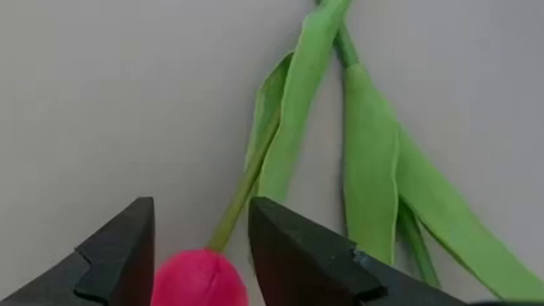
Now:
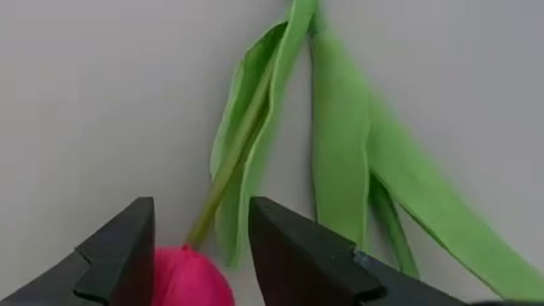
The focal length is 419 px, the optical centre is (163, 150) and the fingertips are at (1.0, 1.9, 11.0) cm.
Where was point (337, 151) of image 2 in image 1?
[368, 176]
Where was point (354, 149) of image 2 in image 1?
[382, 175]
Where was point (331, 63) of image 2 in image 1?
[360, 94]
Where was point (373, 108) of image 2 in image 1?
[401, 139]
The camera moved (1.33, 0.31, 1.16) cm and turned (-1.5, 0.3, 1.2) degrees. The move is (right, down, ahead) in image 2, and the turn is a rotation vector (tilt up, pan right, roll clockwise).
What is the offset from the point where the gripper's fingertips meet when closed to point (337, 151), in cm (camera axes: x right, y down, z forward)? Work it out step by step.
Match in image 1: (368, 176)
Lens distortion: small
Without the rotation = (368, 176) rotated by (1.5, -0.3, -1.2) degrees = (365, 161)
Shift in x = 365 - 337 = 28 px
Pixels from centre = 365 - 163 = 202 px
Depth = (focal length · move right - pixels from centre · move ahead) / shift = (419 · 1.33 - 202 · 1.16) / 28 = (557.27 - 234.32) / 28 = 322.95 / 28 = 11.5 cm
Right of the camera = (x - centre x) · depth / focal length = (337 - 163) · 11.5 / 419 = 4.8 cm
Down from the camera = (y - centre y) · depth / focal length = (151 - 150) · 11.5 / 419 = 0.0 cm
Offset = (right, down, depth) - fingertips = (4.8, 0.0, 11.5) - (1.0, 1.9, 11.0) = (3.8, -1.9, 0.5) cm
Between the fingers? maybe
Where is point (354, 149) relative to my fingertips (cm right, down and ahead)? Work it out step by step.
Match in image 1: (382, 175)
Lens distortion: small
Without the rotation = (382, 175) rotated by (1.5, -0.3, -1.2) degrees = (379, 159)
Shift in x = 379 - 354 = 25 px
Pixels from centre = 379 - 163 = 216 px
Depth = (focal length · move right - pixels from centre · move ahead) / shift = (419 · 1.33 - 216 · 1.16) / 25 = (557.27 - 250.56) / 25 = 306.71 / 25 = 12.3 cm
Right of the camera = (x - centre x) · depth / focal length = (354 - 163) · 12.3 / 419 = 5.6 cm
Down from the camera = (y - centre y) · depth / focal length = (149 - 150) · 12.3 / 419 = 0.0 cm
Offset = (right, down, depth) - fingertips = (5.6, 0.0, 12.3) - (1.0, 1.9, 11.0) = (4.6, -1.9, 1.3) cm
Between the fingers? no
